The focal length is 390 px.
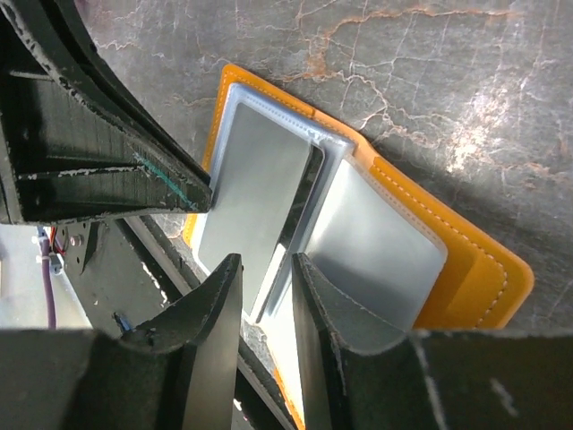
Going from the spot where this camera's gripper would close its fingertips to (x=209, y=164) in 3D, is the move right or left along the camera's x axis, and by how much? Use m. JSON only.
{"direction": "left", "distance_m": 0.030}

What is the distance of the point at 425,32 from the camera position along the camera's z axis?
4.90 inches

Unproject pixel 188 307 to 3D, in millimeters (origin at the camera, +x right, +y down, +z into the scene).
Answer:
(-23, 22, 90)

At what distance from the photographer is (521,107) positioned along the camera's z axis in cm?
10.9

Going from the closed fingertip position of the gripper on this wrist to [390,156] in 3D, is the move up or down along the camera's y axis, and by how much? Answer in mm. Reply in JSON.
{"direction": "up", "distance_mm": 38}

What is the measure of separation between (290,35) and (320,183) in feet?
0.219

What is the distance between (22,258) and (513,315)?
56.5cm

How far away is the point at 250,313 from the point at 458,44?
0.134m

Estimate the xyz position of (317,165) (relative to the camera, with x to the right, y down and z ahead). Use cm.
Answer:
(1.1, -1.8, 14.3)

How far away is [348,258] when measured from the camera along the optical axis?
0.457 ft

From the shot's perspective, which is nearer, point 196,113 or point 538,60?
point 538,60

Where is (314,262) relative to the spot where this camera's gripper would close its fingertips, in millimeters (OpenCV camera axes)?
(18, 1, 1)

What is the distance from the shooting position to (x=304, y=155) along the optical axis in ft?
0.480

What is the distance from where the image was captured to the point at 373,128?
140 mm

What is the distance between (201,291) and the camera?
0.332ft

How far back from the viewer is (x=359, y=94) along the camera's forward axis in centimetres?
14.3

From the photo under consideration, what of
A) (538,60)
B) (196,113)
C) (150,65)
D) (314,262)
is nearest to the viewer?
(538,60)

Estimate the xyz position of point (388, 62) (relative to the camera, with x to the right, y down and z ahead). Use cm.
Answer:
(3.5, -5.2, 13.4)

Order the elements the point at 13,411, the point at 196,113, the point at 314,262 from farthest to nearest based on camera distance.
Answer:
the point at 196,113 > the point at 314,262 > the point at 13,411

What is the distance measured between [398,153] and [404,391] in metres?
0.108

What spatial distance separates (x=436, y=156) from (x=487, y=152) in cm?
1.5

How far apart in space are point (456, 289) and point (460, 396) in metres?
0.096

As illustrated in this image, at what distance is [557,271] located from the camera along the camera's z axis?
0.107 meters

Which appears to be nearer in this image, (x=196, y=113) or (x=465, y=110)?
(x=465, y=110)

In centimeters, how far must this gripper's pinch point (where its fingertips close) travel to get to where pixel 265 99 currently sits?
6.8

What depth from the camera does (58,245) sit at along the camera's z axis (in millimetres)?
372

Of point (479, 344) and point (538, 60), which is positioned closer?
point (479, 344)
